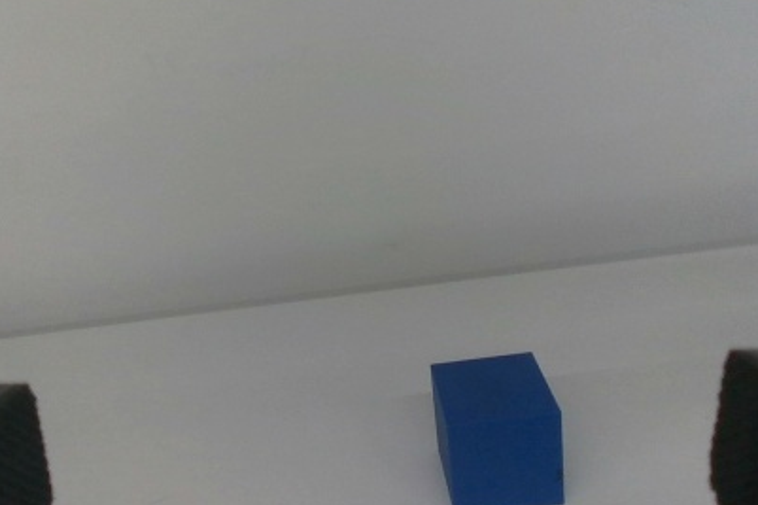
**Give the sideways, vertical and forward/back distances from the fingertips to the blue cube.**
62 millimetres to the right / 153 millimetres down / 210 millimetres forward

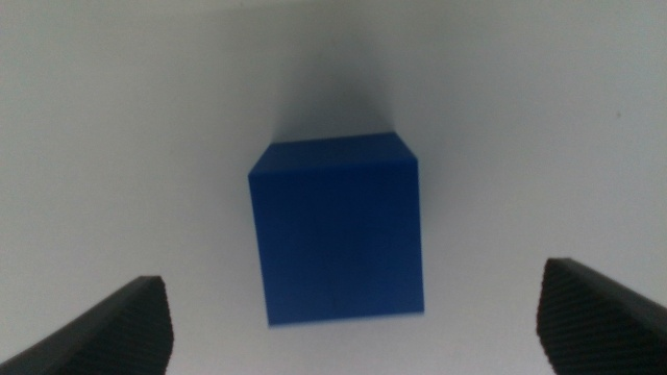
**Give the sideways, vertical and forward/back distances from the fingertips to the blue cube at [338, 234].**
3 millimetres to the left / 6 millimetres up / 26 millimetres forward

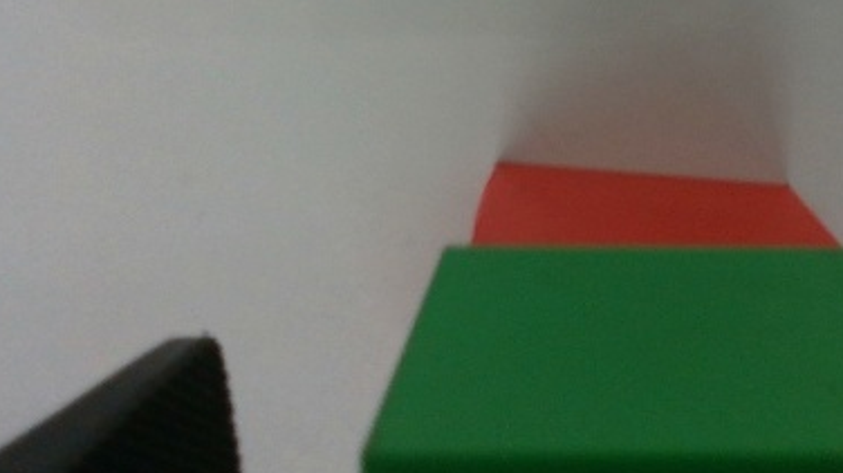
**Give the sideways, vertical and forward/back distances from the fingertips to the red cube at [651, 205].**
4 millimetres to the right / 13 millimetres up / 45 millimetres forward

